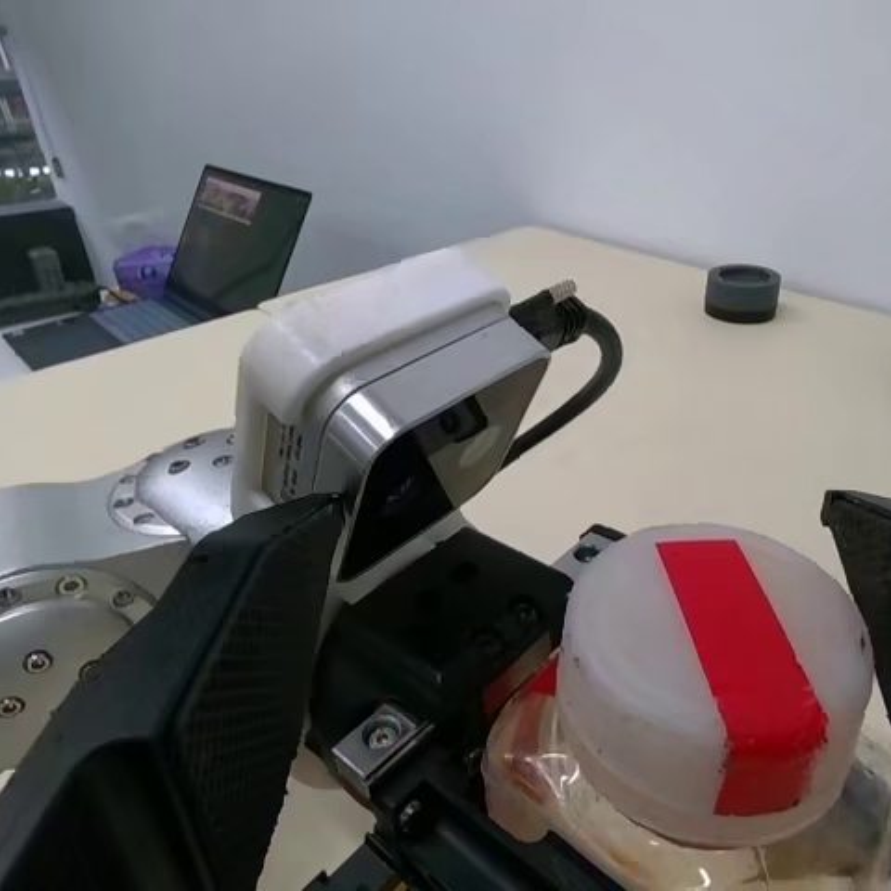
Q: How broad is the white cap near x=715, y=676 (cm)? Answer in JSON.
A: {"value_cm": 3.3}
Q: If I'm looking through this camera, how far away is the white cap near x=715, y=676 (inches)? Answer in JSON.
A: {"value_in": 2.9}
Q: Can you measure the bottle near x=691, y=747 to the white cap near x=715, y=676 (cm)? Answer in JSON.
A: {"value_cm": 0.7}
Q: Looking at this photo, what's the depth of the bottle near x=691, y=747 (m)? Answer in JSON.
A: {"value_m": 0.074}
